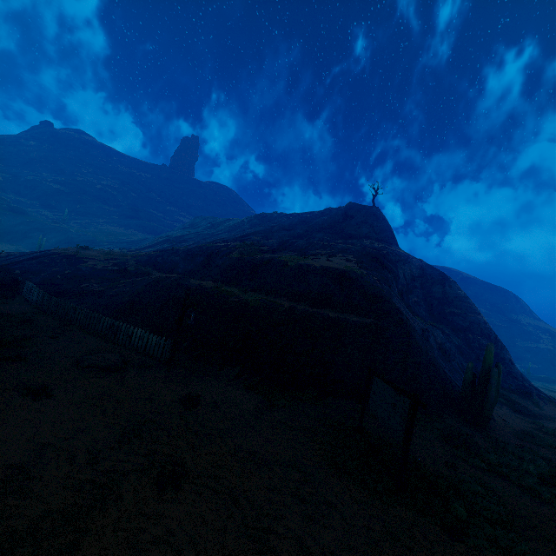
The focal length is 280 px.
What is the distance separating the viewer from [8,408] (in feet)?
20.4

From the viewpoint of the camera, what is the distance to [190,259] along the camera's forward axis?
95.0 ft

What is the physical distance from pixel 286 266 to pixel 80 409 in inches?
574

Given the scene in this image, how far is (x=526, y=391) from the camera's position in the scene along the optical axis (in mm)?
24359

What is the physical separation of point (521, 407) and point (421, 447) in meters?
17.3

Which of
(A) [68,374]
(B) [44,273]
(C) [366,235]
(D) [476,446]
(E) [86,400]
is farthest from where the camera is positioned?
(C) [366,235]

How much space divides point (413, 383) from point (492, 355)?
13.5 feet

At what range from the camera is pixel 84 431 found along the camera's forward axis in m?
6.07

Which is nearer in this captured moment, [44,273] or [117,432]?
[117,432]

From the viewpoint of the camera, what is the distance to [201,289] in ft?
54.3

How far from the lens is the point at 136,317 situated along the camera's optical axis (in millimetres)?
16234

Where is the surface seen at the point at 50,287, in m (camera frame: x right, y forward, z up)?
(-18.18, 22.25, -0.80)

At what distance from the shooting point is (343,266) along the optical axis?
2109 centimetres

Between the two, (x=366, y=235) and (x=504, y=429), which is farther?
(x=366, y=235)

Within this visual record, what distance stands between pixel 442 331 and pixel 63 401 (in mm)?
27940

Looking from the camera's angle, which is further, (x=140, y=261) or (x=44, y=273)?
(x=140, y=261)

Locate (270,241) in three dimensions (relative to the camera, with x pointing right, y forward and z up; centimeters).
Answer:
(-90, 3394, 451)

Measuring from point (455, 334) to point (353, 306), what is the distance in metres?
16.7

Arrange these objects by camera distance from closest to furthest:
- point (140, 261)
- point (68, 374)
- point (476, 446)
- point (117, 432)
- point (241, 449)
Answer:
point (117, 432)
point (241, 449)
point (68, 374)
point (476, 446)
point (140, 261)

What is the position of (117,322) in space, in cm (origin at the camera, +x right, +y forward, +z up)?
(-751, 1302, -210)

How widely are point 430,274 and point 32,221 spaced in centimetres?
8703

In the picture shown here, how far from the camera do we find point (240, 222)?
57.2 meters

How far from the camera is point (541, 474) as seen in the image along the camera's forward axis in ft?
29.7
